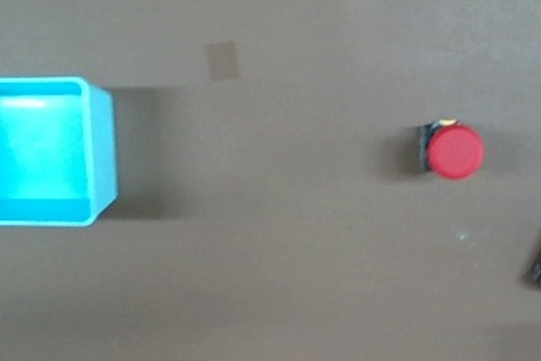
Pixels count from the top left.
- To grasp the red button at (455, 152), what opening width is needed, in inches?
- 1.6 in
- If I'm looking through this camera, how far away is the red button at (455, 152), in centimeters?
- 42.2 cm
